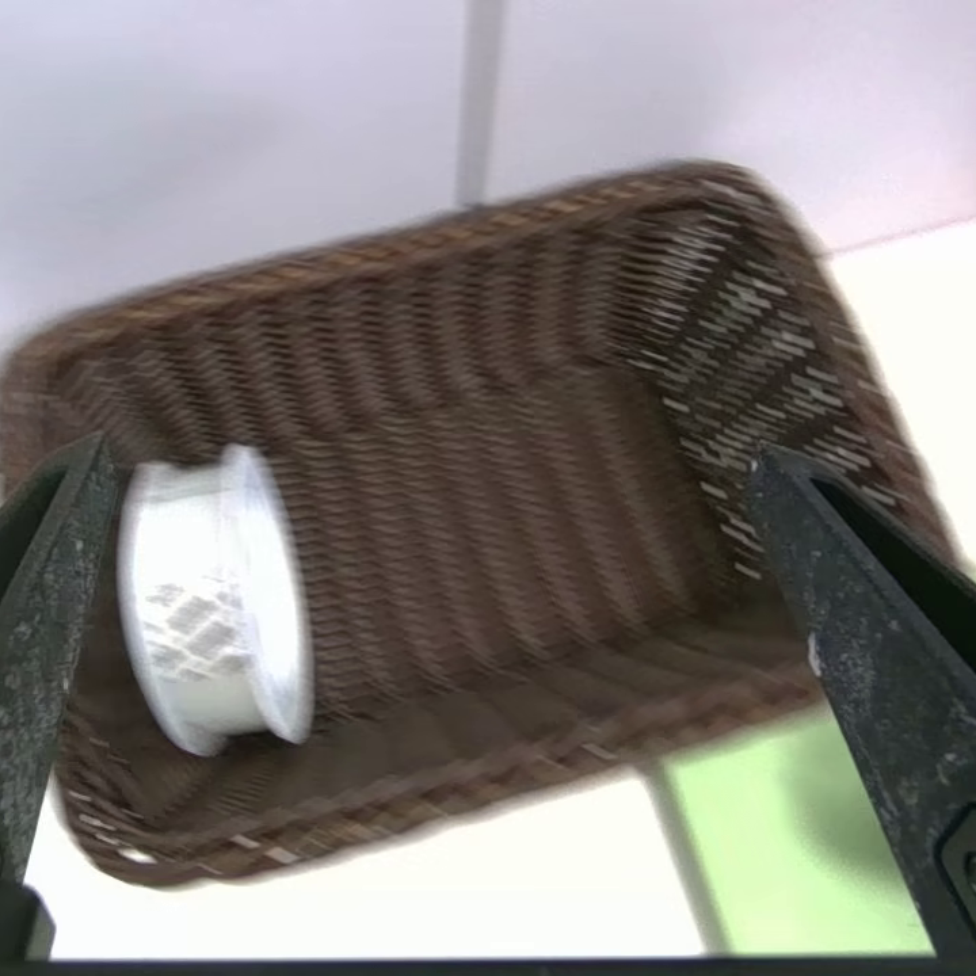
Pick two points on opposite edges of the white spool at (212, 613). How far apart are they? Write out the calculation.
Physical span: about 8.9 cm
Endpoints: (186, 469), (235, 733)
Span in the image = sqrt((235 - 186)^2 + (733 - 469)^2) = 269 px
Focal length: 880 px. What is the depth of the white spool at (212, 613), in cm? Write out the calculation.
Depth = focal length * physical span / span in the image = 880 * 8.9 / 269 = 29.1 cm
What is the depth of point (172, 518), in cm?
28.5
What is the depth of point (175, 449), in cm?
38.5
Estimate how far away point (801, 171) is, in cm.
35.1
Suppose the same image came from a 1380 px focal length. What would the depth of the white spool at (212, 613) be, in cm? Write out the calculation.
Depth = focal length * physical span / span in the image = 1380 * 8.9 / 269 = 45.7 cm
